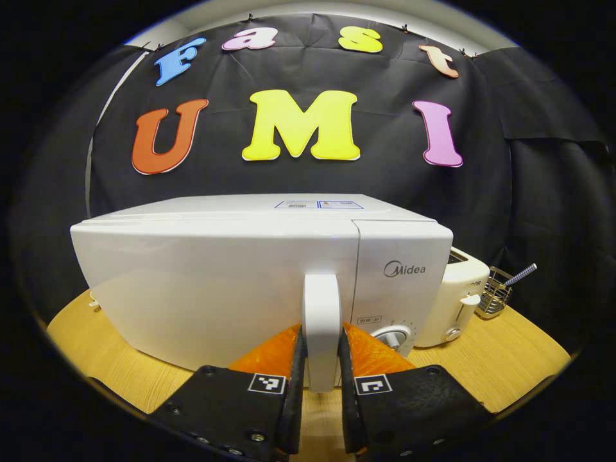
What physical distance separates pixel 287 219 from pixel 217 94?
0.654 m

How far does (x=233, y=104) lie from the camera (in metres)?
0.481

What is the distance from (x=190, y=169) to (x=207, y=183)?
8.1 cm

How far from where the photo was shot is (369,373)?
0.069 metres

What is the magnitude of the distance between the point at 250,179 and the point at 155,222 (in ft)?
1.427

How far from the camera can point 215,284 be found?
0.403 ft

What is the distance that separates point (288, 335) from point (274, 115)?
0.606 metres

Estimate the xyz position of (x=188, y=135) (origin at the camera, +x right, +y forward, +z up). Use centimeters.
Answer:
(-36.7, 48.0, 32.6)

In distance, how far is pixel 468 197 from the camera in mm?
540

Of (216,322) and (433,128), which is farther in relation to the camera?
(433,128)

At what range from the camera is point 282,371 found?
7.6cm

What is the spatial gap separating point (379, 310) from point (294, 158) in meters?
0.505

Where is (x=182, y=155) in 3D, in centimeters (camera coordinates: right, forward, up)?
(-37.8, 48.9, 25.2)

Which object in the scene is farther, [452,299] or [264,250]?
[452,299]

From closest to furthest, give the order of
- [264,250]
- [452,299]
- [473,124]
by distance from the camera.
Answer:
[264,250]
[452,299]
[473,124]

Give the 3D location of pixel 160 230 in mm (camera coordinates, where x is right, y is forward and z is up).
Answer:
(-102, 115, 1)

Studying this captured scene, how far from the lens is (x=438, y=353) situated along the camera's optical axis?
8.38 inches

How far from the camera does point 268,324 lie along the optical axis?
0.431ft

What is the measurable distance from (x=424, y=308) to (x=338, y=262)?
87 mm

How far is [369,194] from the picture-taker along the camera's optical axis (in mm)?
550

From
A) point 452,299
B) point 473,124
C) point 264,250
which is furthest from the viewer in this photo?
point 473,124

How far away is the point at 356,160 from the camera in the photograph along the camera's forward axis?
53.7 cm
